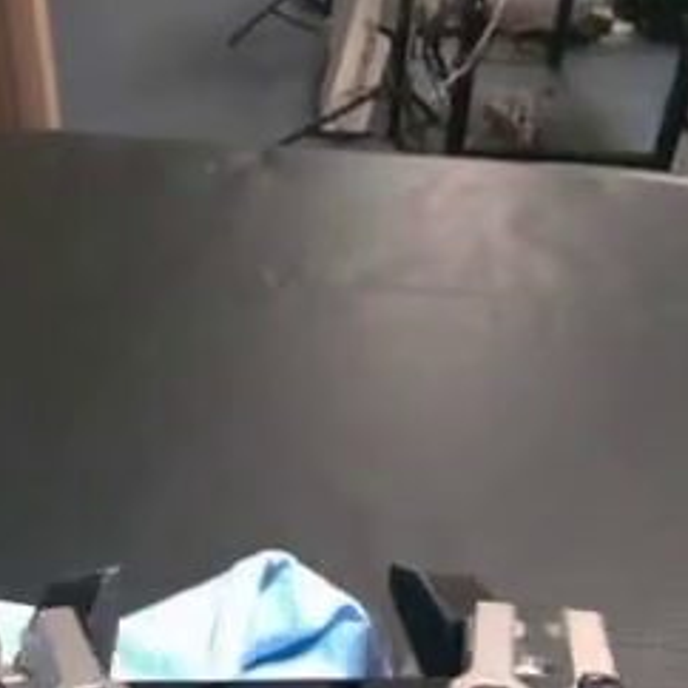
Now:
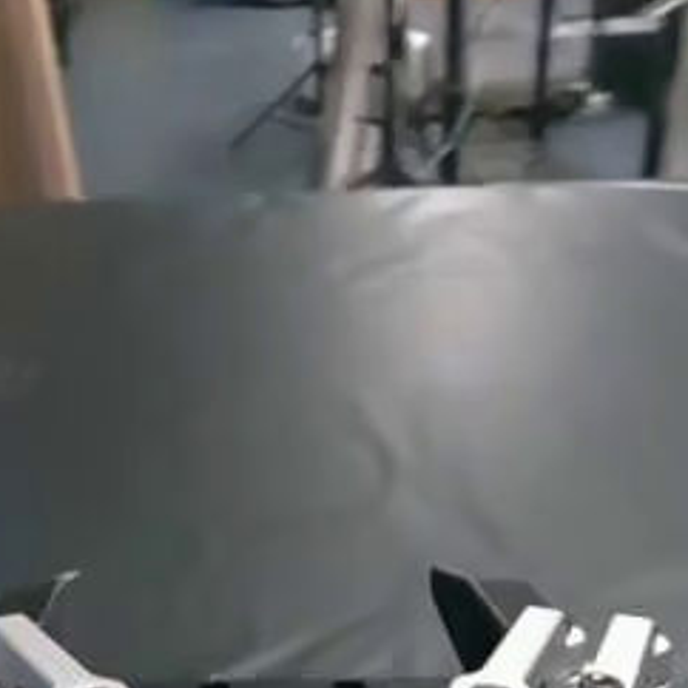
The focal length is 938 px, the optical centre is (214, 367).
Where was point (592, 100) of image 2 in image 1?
[617, 29]
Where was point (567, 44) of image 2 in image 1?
out of view
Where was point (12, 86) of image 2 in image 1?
out of view
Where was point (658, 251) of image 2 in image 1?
out of view
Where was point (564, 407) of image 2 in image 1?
[643, 549]
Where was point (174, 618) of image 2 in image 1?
out of view
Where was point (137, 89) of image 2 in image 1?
out of view
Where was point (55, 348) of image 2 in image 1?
out of view
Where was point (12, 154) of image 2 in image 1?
out of view
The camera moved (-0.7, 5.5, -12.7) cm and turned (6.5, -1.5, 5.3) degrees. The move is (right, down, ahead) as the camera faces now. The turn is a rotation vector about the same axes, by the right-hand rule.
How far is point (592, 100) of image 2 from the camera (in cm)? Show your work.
In image 1: (617, 29)
Lens distortion: small
With the camera's turn undone = (617, 29) rotated by (-6.5, 1.5, -5.3) degrees = (604, 106)
Shift in x = 604 - 592 = 12 px
Pixels from centre = 604 - 214 = 390 px
Depth = (focal length × move right - pixels from centre × move ahead) / shift = (938 × (-0.7) - 390 × (-12.7)) / 12 = (-656.6 - (-4953)) / 12 = 4296.4 / 12 = 358.0 cm
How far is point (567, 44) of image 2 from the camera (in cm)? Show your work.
In image 1: out of view, so can't triangulate
Depth by eye ≈ 368.6 cm
